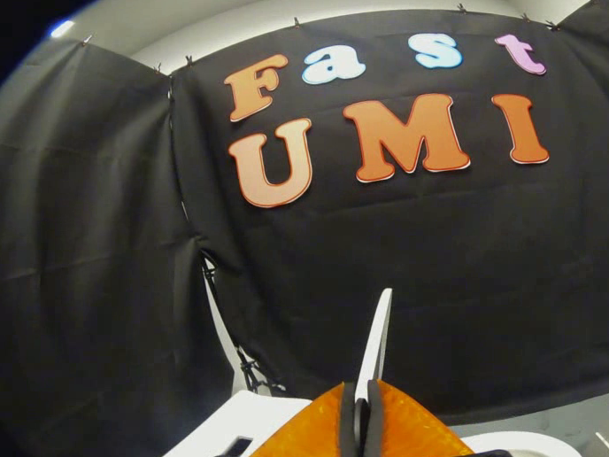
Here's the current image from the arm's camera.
> Give the depth of the point at column 256, row 206 relative to the camera. Tell me briefly.
It's about 104.6 cm away.
> Depth to the point at column 319, row 380, please. Tell me briefly.
104.6 cm or so.
> What distance is the point at column 182, row 363 from the camera at? Tell me briefly.
Maybe 92.0 cm.
> Estimate the camera's range to the point at column 550, row 337. Tell me briefly.
I'd say 66.2 cm.
> How far is the point at column 249, row 136 from me, looking through this camera? Tell me briefly.
102.7 cm from the camera.
